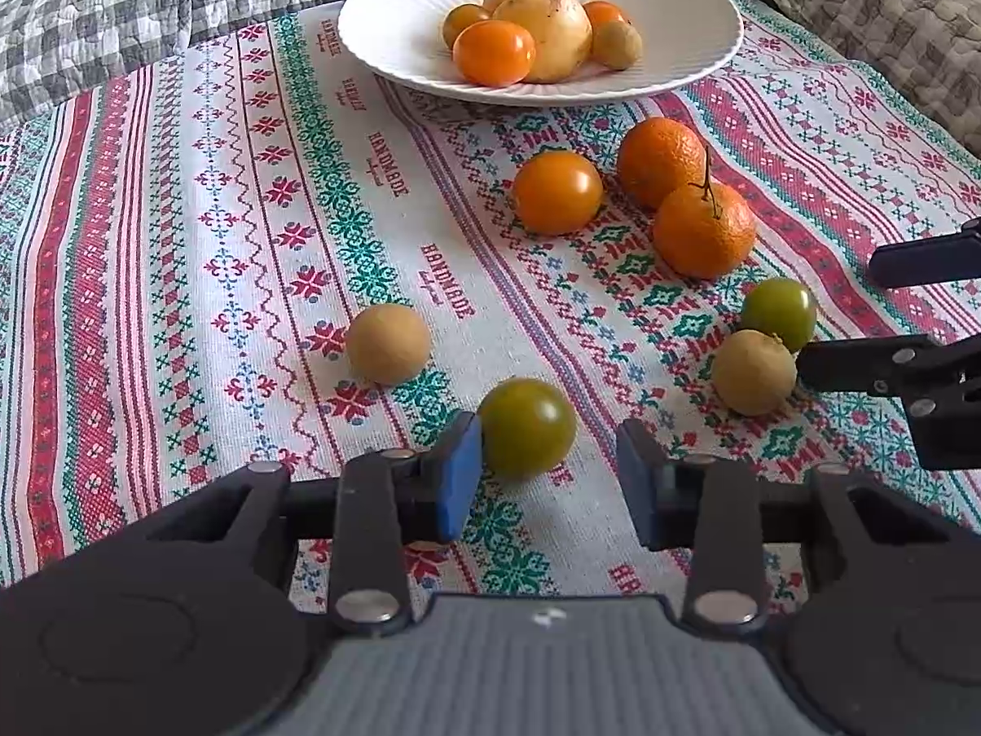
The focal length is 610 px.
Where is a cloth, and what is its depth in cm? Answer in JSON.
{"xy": [160, 262], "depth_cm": 21.7}
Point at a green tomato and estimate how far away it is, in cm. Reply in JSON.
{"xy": [526, 426], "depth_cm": 16.1}
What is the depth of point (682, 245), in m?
0.217
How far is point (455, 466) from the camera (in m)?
0.110
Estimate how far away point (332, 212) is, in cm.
24.6
